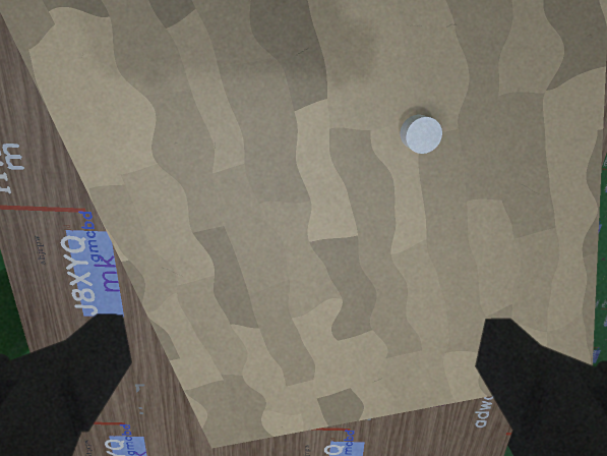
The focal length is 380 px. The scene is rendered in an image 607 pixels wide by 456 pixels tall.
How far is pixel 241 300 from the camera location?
356 mm

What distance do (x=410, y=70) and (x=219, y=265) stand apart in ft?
0.742

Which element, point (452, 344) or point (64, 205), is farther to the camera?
point (452, 344)

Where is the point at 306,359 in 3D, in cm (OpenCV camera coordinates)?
(0.3, 13.4, 38.2)

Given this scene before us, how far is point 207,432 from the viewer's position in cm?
42.0

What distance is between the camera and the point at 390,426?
419 mm

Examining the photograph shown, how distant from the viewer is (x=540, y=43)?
274 millimetres

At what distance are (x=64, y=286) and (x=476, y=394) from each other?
428mm

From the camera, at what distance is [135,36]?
27.3cm

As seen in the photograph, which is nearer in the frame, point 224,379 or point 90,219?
point 90,219

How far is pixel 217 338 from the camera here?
372 mm

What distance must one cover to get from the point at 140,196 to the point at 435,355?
1.046 feet

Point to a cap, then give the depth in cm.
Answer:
(421, 133), 27.9 cm

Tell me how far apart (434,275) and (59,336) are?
0.368 meters

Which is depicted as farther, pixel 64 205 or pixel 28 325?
pixel 28 325

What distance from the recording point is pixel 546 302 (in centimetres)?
35.7

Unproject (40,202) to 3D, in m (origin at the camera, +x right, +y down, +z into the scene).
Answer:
(-0.223, -0.022, 0.321)

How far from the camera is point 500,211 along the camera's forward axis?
322mm
